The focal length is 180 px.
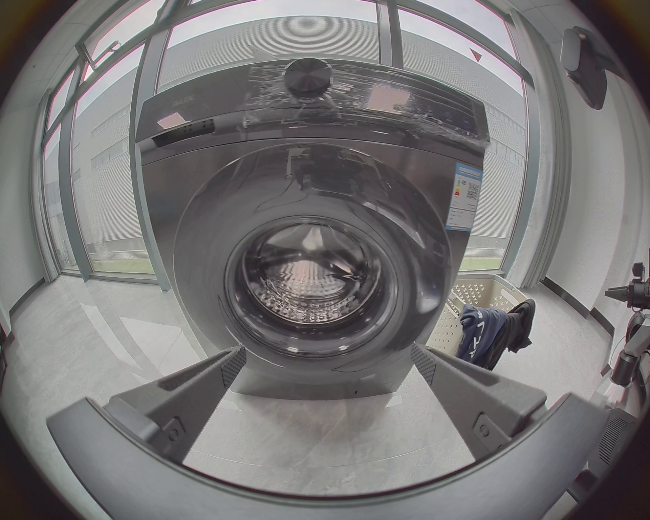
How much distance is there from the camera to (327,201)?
0.21 meters

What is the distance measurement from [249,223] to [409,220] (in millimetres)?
215

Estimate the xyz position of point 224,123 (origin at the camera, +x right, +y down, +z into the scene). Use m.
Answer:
(-0.131, -0.179, 0.176)

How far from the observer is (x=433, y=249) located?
23.1 centimetres

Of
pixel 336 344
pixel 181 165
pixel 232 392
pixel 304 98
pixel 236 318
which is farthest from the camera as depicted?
pixel 232 392

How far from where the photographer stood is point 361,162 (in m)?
0.18

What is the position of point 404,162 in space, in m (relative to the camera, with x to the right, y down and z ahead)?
(0.111, -0.134, 0.211)

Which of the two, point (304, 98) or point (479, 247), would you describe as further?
point (479, 247)

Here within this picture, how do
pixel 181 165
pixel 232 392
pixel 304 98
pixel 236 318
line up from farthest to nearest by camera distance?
pixel 232 392 > pixel 236 318 > pixel 181 165 > pixel 304 98

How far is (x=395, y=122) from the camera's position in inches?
7.19

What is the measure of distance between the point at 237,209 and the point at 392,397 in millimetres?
733

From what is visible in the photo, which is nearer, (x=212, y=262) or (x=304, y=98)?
(x=304, y=98)

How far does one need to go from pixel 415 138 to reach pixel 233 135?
244 mm

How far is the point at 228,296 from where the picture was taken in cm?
29.2

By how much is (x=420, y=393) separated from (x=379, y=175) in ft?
2.43

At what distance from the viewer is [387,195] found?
0.658ft

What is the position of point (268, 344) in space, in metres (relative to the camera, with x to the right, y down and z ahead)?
(-0.121, 0.186, 0.353)

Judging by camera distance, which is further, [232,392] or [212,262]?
[232,392]

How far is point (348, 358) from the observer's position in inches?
13.72

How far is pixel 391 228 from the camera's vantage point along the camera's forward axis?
22.5cm

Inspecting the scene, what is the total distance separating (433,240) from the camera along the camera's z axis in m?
0.22

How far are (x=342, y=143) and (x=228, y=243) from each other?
0.21 metres

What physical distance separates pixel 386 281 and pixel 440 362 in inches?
9.10
